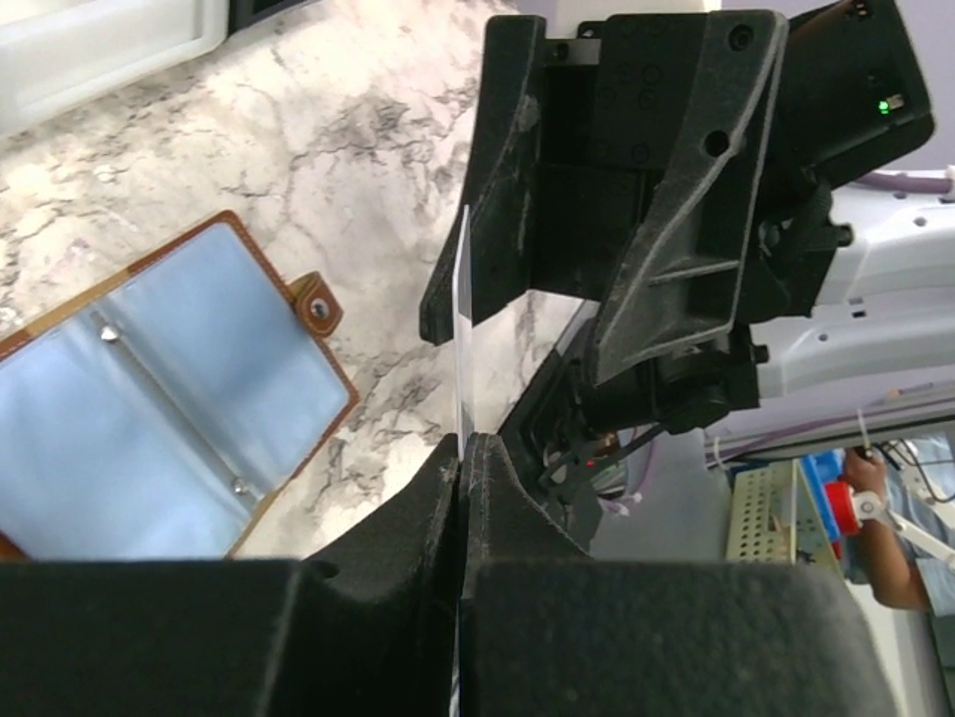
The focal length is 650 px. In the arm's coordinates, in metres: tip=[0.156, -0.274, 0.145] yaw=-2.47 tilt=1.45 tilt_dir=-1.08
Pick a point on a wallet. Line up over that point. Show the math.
Wallet: pixel (108, 444)
Where the gripper would land: (155, 524)
Error right in the image ≈ -0.022 m
Error up in the image ≈ 0.021 m
Image right, in the arm's axes = (cos(yaw), sin(yaw)) = (cos(-2.47), sin(-2.47)) = (-0.783, -0.622)
Image up, in the arm's axes = (-sin(yaw), cos(yaw)) = (0.622, -0.783)
Move = error right × image right + error up × image up = -0.022 × (-0.783, -0.622) + 0.021 × (0.622, -0.783) = (0.030, -0.003) m
Target = tip + move = (0.156, -0.274) + (0.030, -0.003) = (0.186, -0.277) m
Distance to move = √(0.030² + (-0.003)²) = 0.030 m
Lined up already (within 0.02 m)? 0.030 ≥ 0.02, so no
